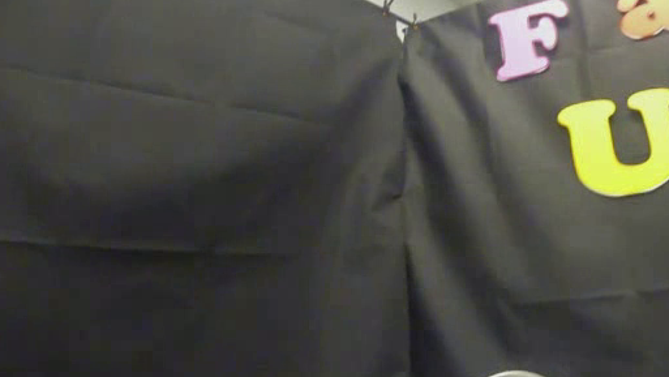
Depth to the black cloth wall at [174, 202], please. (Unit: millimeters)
Roughly 868 mm
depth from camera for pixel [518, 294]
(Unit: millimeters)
Roughly 992 mm
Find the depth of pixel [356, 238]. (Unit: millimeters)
Roughly 1118 mm
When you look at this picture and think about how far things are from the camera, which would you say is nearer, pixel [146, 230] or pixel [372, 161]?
Pixel [146, 230]
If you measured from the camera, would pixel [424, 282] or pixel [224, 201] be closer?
Pixel [224, 201]
